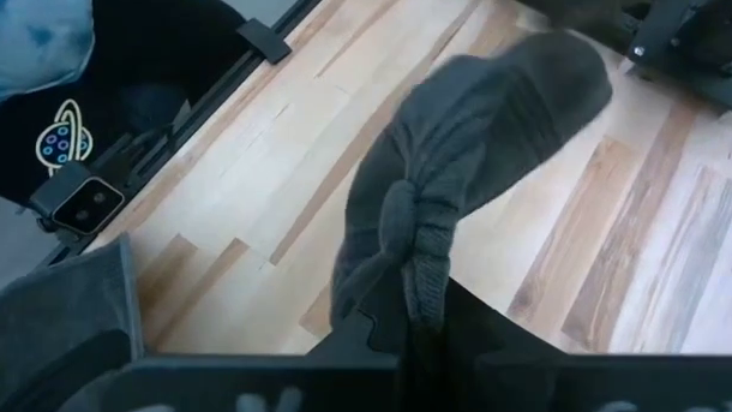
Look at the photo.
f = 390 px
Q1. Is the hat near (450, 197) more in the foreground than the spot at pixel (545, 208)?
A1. yep

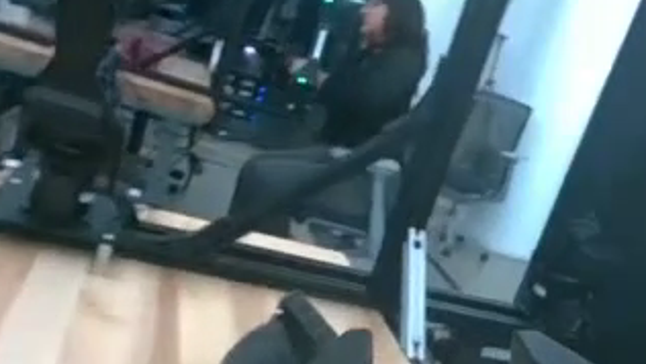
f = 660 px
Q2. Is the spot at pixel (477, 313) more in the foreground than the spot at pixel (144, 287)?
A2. nope

